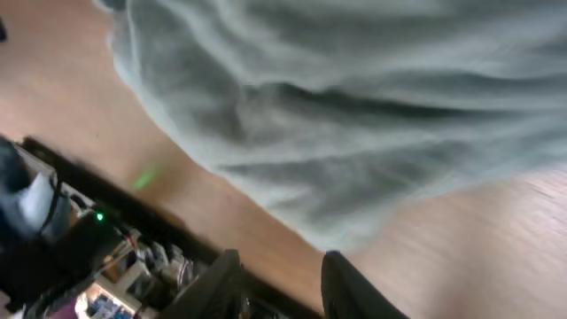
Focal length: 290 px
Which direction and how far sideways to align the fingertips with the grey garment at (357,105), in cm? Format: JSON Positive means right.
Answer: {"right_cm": 3}
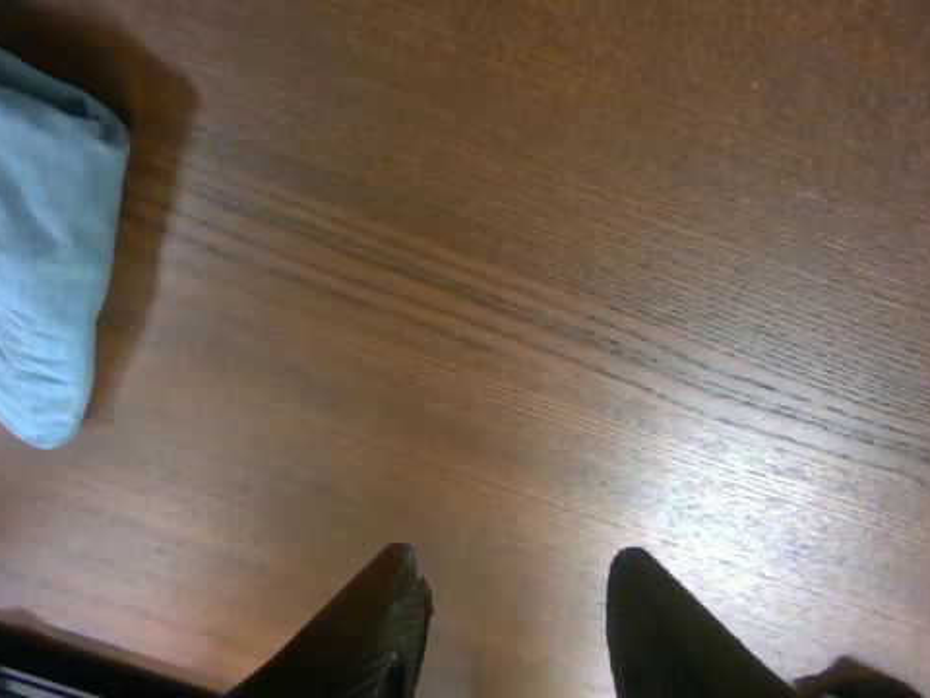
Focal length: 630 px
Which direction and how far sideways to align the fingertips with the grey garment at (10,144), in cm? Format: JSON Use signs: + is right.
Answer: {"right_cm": -17}
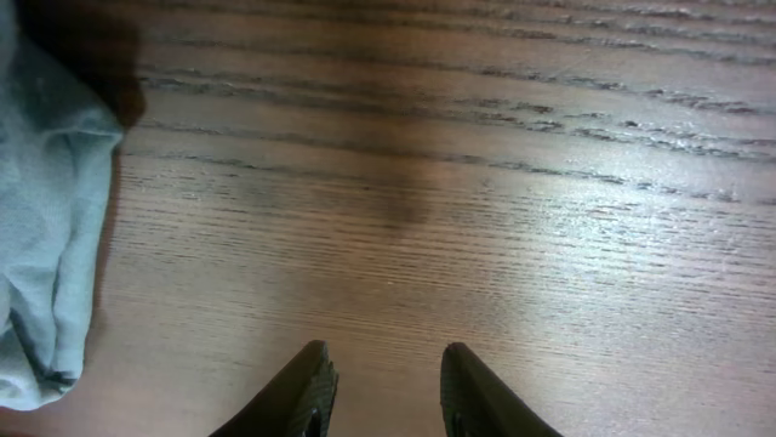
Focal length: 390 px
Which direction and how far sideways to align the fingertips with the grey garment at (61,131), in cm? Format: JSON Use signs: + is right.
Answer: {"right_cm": -7}
